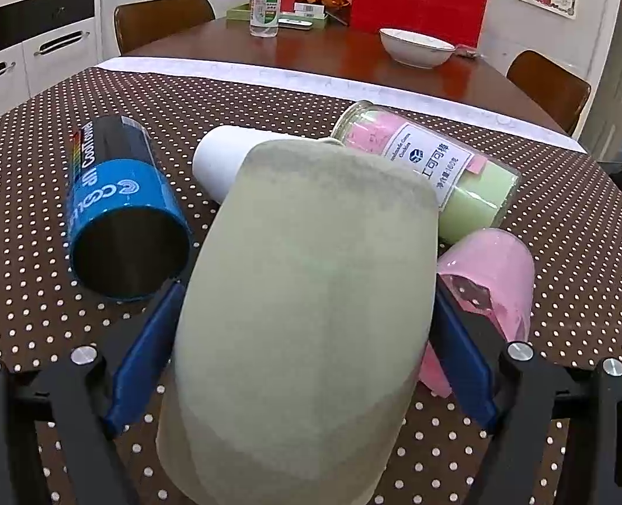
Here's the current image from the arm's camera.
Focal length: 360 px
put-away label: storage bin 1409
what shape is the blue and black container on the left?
it's a cylinder with a round open end facing the camera.

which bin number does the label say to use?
bin 1409

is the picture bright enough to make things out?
yes, the scene is well lit and the main objects are easy to see.

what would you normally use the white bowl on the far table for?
it's normally used for holding or serving food.

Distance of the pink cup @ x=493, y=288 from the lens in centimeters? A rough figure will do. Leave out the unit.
14

